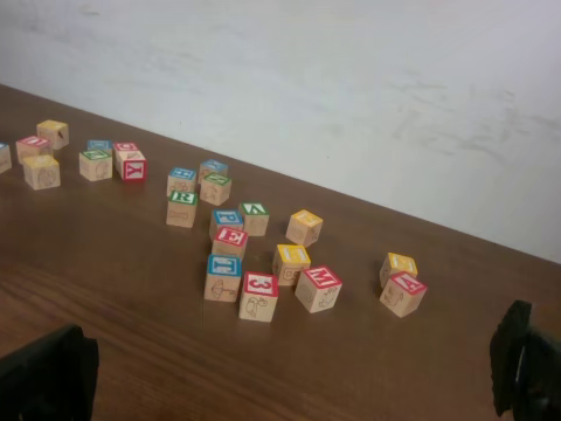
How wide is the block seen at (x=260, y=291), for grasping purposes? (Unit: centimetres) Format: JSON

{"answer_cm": 3.0}

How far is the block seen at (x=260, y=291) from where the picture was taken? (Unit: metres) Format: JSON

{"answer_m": 0.330}

